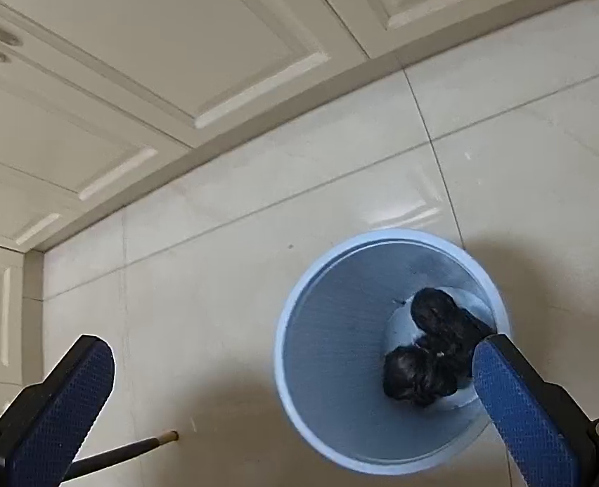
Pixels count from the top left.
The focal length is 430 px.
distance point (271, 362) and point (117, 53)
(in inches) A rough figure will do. 23in
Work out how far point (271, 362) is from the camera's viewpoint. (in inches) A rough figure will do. 30in
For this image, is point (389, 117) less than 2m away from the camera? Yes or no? yes
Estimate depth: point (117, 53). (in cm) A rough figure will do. 58cm
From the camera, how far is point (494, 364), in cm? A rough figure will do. 10cm
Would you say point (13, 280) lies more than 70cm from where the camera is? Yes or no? yes
